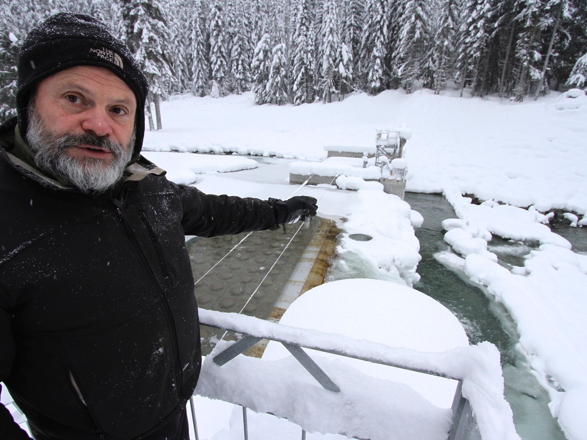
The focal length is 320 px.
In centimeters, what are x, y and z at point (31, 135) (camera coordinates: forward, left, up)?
(107, 90, 29)

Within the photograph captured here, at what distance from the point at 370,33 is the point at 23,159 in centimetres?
3686

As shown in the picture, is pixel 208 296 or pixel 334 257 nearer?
pixel 208 296

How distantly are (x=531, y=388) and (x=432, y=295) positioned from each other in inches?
92.0

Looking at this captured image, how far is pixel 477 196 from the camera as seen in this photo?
14.4m

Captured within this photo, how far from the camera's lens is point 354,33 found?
33.1m

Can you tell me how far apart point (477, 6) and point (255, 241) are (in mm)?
31100

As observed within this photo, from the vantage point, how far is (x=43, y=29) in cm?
109

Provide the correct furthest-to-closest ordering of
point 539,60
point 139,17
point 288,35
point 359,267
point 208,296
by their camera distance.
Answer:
1. point 288,35
2. point 539,60
3. point 139,17
4. point 359,267
5. point 208,296

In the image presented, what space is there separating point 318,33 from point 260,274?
3576 centimetres

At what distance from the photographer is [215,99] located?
139ft

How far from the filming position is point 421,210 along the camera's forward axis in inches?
489

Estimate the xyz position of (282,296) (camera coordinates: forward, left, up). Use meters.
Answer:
(4.89, 0.18, -1.19)

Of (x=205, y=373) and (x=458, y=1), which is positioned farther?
(x=458, y=1)

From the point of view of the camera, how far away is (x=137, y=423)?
3.81 ft

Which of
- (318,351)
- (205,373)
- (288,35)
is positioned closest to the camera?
(205,373)

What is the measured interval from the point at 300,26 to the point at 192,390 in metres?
37.5

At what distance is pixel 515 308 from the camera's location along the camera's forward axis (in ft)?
20.6

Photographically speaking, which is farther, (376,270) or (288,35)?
(288,35)

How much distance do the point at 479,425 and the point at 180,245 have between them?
4.28 feet

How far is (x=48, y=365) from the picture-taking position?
97 cm

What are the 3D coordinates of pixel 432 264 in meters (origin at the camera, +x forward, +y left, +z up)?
(8.17, -3.57, -1.16)

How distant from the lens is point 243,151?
19.1 meters
